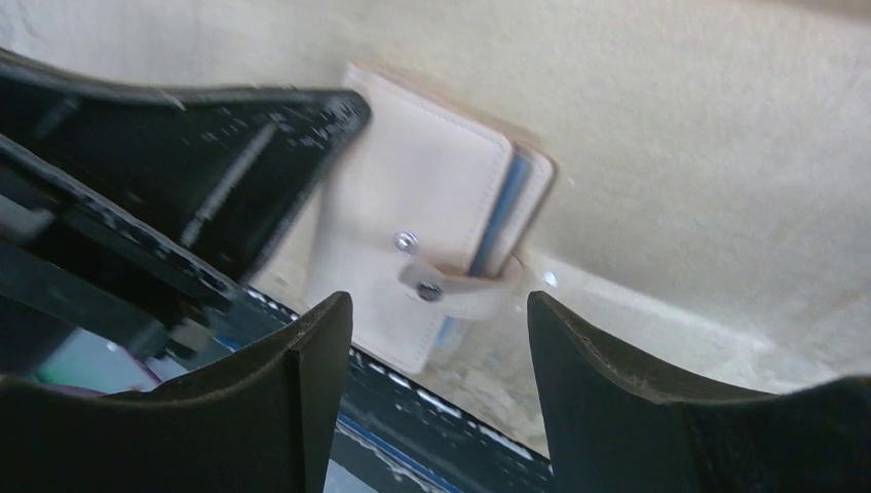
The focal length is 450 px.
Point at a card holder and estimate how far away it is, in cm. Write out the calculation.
Location: (412, 184)
Endpoints: (322, 199), (516, 260)
Size in pixels = √((516 − 322)² + (260 − 199)²) = 203 px
Real size ≈ 8.4 cm
Distance = focal length × real size / size in pixels = 450 × 8.4 / 203 = 18.6 cm
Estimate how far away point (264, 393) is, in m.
0.077
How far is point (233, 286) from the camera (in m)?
0.134
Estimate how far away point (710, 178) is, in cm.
13.1
